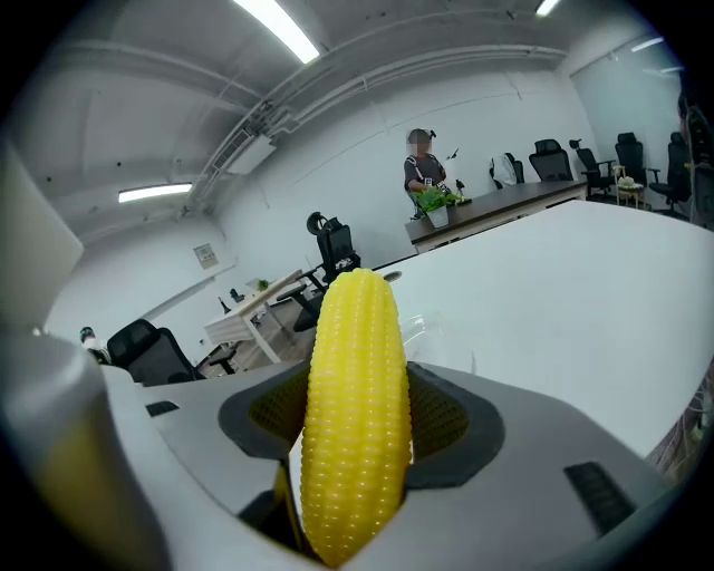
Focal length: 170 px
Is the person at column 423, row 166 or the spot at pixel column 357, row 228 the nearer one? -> The person at column 423, row 166.
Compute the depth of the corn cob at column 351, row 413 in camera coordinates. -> Approximately 0.07 metres.
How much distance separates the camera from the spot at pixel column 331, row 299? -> Approximately 0.11 metres.
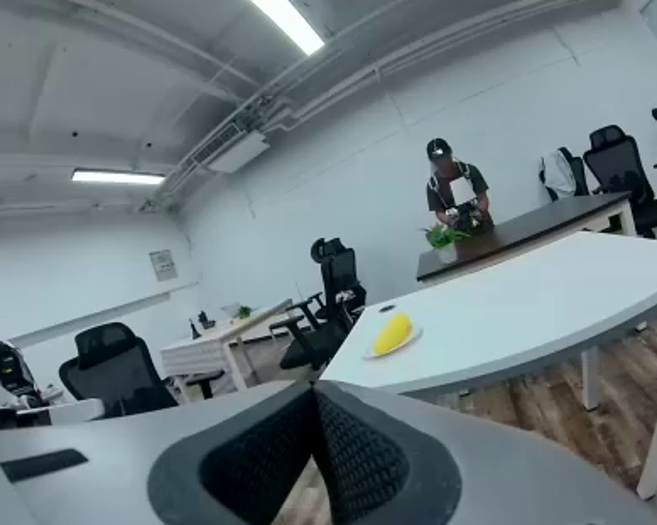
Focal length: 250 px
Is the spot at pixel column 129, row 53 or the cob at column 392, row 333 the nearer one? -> The cob at column 392, row 333.
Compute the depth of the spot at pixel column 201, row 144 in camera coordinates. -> Approximately 3.02 metres.
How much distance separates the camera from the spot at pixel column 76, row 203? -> Approximately 2.98 metres.
